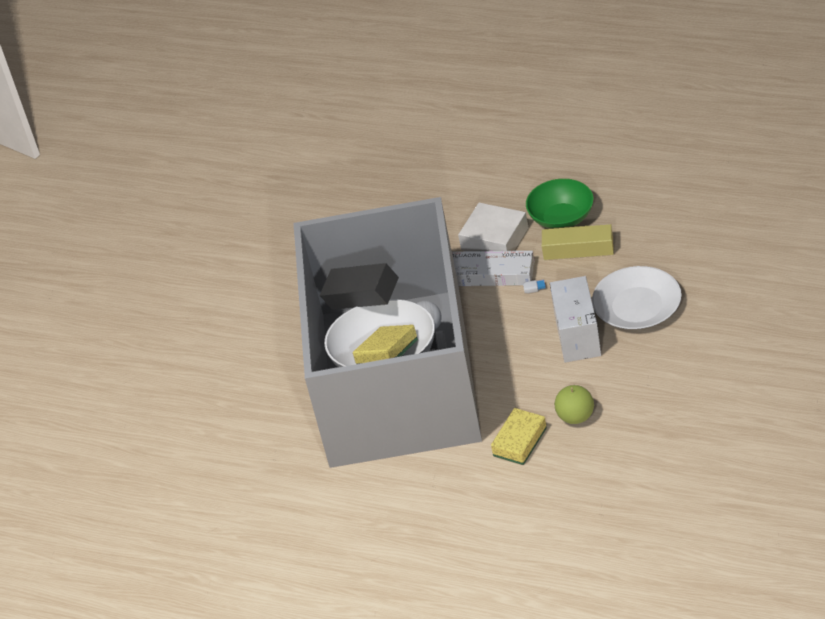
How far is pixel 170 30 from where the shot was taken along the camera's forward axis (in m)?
4.626

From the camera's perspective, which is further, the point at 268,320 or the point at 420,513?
the point at 268,320

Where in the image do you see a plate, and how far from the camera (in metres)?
[636,297], 3.834 metres

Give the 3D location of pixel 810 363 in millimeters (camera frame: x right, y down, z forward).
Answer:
(669, 90, 3666)

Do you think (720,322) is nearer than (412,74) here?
Yes

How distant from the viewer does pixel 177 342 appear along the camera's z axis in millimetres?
3940

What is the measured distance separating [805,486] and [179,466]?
1.053 metres

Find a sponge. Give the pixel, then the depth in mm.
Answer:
[386, 343], 3620 mm

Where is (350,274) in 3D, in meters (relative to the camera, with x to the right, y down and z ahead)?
(-0.105, -0.060, 3.708)

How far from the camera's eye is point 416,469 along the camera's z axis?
11.921 feet

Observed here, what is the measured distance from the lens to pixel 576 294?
147.67 inches

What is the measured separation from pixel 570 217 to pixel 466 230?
0.197 m

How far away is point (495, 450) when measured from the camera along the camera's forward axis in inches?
142.19

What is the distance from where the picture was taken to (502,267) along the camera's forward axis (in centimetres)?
390.7

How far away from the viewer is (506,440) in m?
3.608

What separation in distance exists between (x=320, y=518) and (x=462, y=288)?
0.562m

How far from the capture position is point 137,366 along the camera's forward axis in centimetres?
391.3

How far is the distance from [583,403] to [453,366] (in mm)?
243

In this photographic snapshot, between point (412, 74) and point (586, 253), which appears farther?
point (412, 74)
